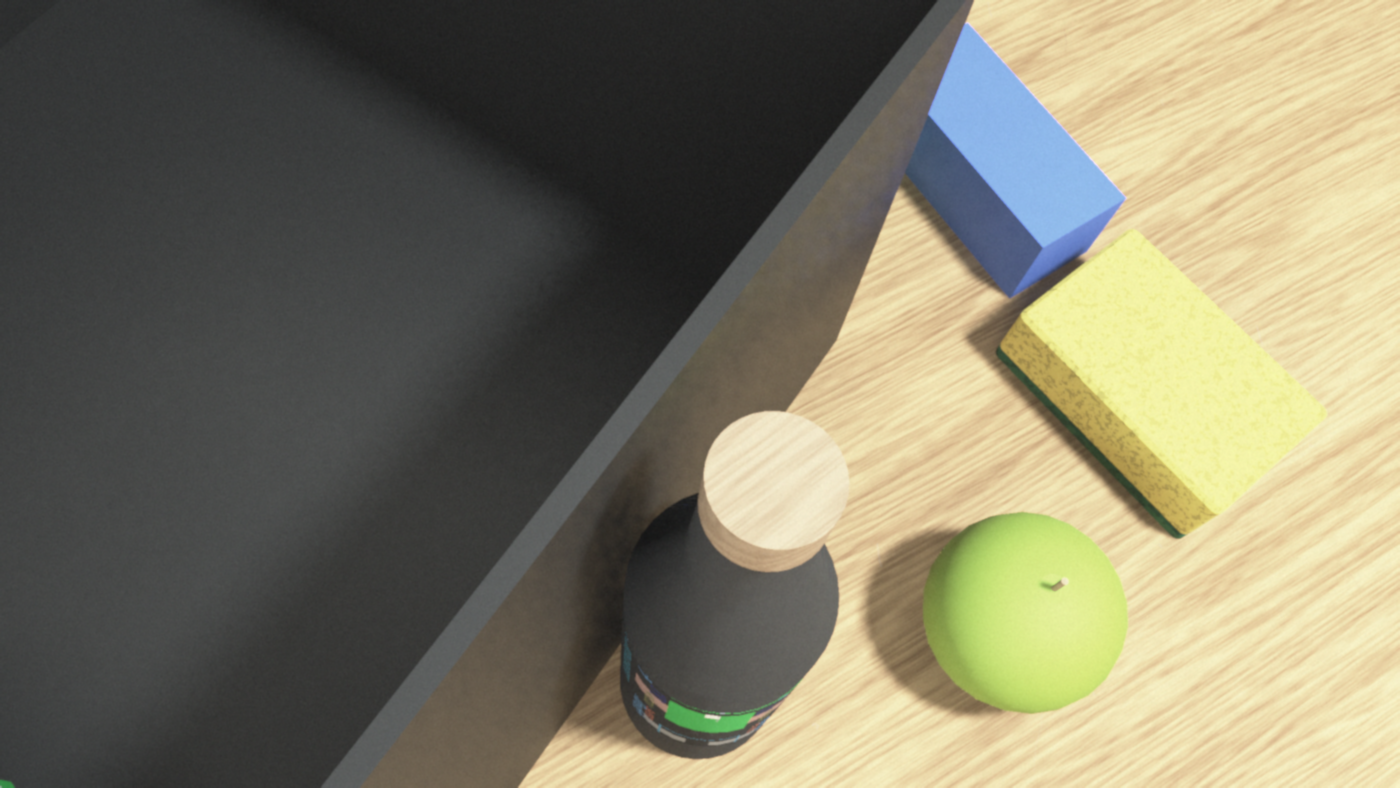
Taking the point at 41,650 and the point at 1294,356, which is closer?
the point at 41,650

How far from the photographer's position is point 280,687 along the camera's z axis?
43.5cm

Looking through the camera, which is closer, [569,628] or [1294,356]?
[569,628]

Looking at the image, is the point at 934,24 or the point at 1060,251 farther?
the point at 1060,251

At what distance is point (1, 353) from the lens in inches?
18.88

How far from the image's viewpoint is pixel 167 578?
0.45 metres

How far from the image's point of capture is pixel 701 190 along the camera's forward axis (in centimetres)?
47.0

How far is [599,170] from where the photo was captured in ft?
1.66

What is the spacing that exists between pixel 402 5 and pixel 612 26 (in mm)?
127

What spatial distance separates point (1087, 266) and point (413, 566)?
303 mm

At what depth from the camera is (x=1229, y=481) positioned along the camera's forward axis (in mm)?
458

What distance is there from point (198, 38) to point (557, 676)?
0.37 m

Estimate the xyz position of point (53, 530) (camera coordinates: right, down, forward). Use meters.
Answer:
(-0.250, 0.053, 0.452)

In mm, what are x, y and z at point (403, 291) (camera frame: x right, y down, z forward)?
(-128, -44, 504)

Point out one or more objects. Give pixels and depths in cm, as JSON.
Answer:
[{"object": "sponge", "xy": [1158, 383], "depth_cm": 47.3}]

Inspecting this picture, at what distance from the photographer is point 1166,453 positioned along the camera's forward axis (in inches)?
18.14

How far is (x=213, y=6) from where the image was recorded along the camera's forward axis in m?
0.56

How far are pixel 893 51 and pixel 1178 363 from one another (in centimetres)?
21.1
